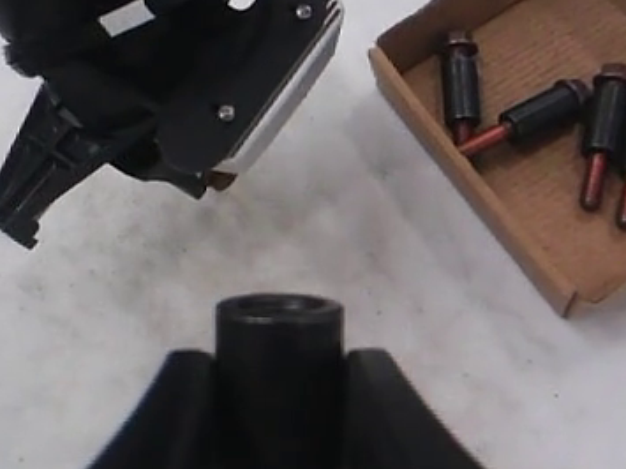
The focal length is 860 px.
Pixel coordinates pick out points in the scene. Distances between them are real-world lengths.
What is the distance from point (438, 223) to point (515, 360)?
7.4 cm

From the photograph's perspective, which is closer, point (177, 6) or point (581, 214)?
point (177, 6)

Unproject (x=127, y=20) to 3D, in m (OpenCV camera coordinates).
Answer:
(-0.057, -0.066, 0.262)

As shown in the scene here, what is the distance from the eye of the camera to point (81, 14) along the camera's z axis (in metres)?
0.256

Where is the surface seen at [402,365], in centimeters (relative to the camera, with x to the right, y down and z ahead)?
(4.1, 6.0, 40.6)

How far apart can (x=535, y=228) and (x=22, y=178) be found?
0.239 meters

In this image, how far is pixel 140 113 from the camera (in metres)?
0.289

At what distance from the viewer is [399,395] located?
104 millimetres

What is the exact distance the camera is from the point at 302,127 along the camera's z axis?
0.450 metres

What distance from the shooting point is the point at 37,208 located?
12.48 inches

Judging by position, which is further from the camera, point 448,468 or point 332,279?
point 332,279

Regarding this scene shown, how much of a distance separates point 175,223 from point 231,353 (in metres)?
0.334

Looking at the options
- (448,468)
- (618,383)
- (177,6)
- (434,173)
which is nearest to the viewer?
(448,468)

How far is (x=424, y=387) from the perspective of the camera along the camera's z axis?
40.1 centimetres

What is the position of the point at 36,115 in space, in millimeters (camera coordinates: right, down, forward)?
(-99, -42, 303)

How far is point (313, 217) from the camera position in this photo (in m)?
0.433

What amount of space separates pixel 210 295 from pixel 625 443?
197 millimetres

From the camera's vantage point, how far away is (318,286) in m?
0.422

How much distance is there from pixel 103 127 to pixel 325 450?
0.208 meters

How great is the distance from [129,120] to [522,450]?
225 mm

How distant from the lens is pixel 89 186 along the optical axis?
1.488 ft

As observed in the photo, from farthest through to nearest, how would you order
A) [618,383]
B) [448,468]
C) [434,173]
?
[434,173] > [618,383] > [448,468]
